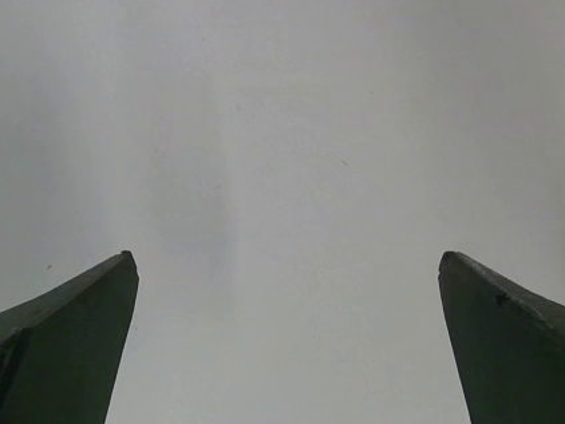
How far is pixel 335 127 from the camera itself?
1.132 feet

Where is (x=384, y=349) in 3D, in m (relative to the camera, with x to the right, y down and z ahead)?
(0.069, 0.093, 0.351)

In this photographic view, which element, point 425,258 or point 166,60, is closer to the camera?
point 166,60

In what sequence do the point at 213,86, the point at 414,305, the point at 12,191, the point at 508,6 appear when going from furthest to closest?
the point at 508,6, the point at 414,305, the point at 213,86, the point at 12,191

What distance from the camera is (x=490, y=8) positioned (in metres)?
0.405

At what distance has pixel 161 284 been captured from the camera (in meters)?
0.296

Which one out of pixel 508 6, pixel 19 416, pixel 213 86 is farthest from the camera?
pixel 508 6

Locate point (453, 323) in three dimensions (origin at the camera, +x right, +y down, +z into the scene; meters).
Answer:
(0.045, 0.029, 0.138)

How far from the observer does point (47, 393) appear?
0.321ft

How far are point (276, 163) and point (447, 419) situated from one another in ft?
0.718

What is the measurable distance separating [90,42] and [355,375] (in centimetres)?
25.8

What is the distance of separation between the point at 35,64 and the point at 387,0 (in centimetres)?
23.6

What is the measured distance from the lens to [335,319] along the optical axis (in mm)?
338

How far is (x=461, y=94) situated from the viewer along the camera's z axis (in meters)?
0.389

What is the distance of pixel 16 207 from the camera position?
0.270 meters

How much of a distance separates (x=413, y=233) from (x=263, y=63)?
15.5cm

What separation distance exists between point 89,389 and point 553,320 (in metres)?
0.097

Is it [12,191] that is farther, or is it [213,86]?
[213,86]

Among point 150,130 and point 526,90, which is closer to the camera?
point 150,130

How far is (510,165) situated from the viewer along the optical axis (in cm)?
40.5

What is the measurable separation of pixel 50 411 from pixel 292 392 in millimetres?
242

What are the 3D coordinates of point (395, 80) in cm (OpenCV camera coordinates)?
(8.0, -9.3, 36.6)

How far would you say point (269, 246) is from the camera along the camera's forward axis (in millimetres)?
323
